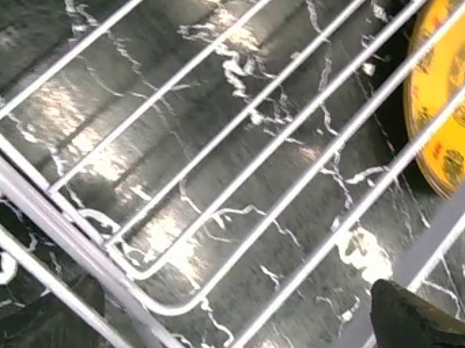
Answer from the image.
Prompt: Check the distance from my fingertips to the yellow plate at x=458, y=144. [centimeters]
Response: 23.8 centimeters

Prompt: Check the distance from my fingertips to the dish rack at x=50, y=199. [centimeters]
Response: 10.2 centimeters

